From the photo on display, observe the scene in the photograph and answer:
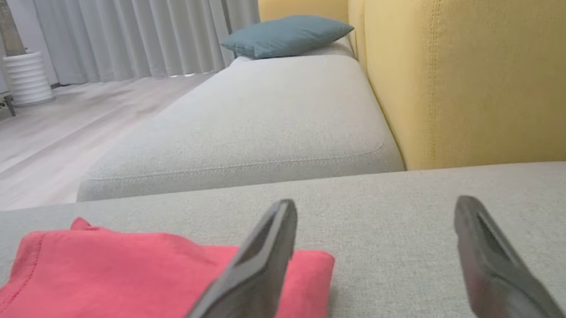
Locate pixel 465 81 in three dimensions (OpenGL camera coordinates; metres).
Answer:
(0.254, 0.111, -0.520)

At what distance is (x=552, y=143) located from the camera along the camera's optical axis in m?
0.53

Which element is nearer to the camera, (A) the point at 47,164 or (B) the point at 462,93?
(B) the point at 462,93

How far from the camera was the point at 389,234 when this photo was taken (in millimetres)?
325

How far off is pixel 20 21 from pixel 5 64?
704mm

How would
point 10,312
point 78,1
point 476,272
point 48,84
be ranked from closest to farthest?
point 476,272 < point 10,312 < point 48,84 < point 78,1

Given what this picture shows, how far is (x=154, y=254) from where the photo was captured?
25.9cm

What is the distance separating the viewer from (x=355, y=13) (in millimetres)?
1841

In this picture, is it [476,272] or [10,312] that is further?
[10,312]

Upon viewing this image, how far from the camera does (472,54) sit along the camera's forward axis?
1.657 feet

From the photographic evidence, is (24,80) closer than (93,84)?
Yes

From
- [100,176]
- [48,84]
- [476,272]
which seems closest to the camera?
[476,272]

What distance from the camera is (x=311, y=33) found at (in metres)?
1.75

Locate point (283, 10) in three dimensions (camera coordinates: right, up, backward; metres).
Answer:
(0.015, 1.030, -2.847)

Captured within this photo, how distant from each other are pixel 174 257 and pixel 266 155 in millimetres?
428

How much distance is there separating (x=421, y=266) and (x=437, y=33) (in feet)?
1.20

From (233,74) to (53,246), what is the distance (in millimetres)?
1087

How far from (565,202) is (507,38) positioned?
25.8cm

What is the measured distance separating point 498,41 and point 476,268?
1.694 feet

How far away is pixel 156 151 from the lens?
74.0 cm

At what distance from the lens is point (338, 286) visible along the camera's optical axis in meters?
0.28

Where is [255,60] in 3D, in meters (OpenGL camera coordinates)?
(-0.099, 0.382, -1.618)

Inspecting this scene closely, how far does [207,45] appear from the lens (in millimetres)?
3845
